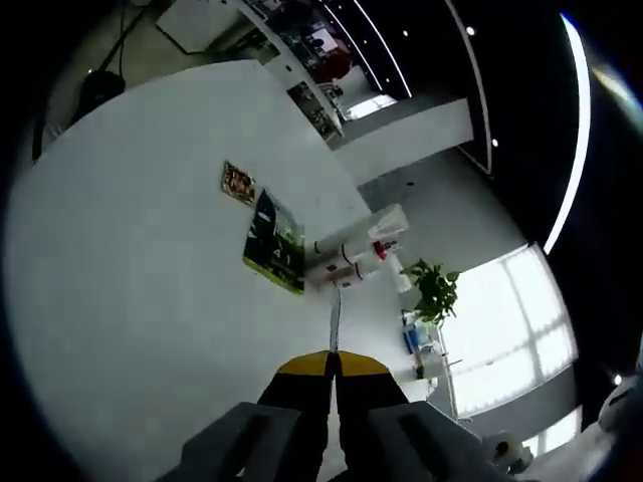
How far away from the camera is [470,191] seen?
8.544 feet

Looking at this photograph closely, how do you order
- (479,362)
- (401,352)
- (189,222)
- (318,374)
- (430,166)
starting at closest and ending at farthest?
(318,374) → (189,222) → (401,352) → (479,362) → (430,166)

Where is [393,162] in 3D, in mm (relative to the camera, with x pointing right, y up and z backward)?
(842, 1245, -2608)

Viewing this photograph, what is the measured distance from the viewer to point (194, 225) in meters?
0.18

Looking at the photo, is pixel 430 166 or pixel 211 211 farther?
pixel 430 166

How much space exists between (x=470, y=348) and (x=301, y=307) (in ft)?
7.94

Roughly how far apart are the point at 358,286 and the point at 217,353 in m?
0.45

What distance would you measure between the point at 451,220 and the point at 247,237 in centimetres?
296.6

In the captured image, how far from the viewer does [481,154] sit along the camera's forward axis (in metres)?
2.51

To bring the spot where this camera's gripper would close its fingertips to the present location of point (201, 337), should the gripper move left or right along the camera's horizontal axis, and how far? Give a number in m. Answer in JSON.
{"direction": "left", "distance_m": 0.107}

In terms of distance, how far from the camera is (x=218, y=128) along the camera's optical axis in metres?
0.26

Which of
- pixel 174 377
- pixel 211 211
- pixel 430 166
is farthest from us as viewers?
pixel 430 166

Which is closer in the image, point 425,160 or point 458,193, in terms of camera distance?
point 458,193

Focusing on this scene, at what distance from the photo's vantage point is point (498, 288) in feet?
6.36

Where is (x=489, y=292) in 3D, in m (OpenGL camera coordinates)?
(1.890, -0.462, -1.988)

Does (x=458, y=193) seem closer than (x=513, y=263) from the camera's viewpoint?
No

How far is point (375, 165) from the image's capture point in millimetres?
2647

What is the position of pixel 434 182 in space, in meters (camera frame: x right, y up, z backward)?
(1.644, 1.143, -2.965)

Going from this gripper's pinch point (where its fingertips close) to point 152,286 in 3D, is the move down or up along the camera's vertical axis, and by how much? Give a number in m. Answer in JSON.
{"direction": "up", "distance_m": 0.025}

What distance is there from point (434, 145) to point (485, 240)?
144.6 centimetres

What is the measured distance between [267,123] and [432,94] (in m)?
3.00

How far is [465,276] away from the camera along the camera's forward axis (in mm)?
2240

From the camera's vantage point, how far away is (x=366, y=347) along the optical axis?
45.4 centimetres

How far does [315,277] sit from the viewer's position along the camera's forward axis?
13.51 inches

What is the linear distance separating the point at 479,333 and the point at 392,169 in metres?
2.40

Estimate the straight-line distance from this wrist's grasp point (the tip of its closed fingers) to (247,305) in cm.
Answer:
12.1

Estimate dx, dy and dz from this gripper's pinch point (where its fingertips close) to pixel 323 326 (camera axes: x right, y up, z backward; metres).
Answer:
(-0.011, -0.067, -0.206)
